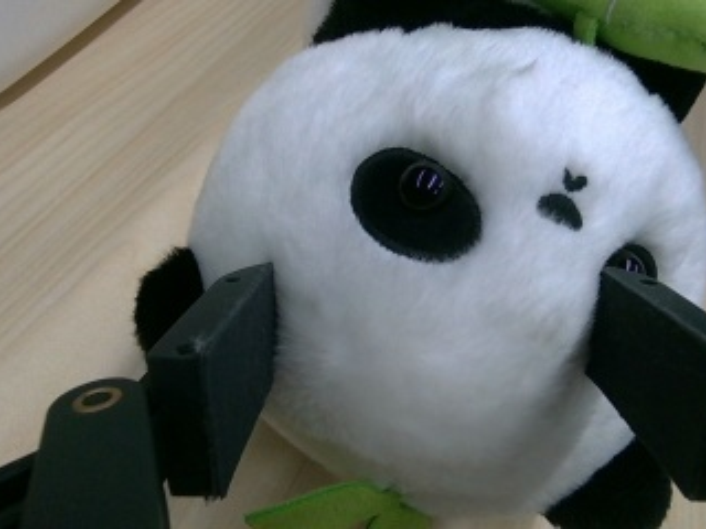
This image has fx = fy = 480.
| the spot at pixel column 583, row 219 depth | 9.3 centimetres. |
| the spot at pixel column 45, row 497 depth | 4.9 centimetres. |
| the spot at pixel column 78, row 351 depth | 16.3 centimetres. |
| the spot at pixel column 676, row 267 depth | 8.9 centimetres. |
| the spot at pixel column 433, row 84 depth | 9.5 centimetres. |
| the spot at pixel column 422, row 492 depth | 11.0 centimetres. |
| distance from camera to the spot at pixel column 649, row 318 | 7.1 centimetres. |
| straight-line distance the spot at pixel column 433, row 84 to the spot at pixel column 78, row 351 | 14.1 centimetres. |
